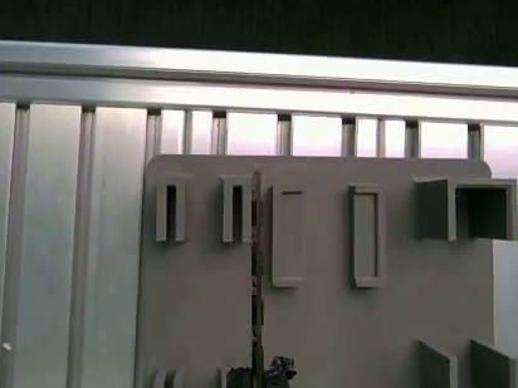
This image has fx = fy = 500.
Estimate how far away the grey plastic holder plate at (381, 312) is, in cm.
29.7
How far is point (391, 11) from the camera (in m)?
1.122
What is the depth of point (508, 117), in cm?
30.9
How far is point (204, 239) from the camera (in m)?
0.292
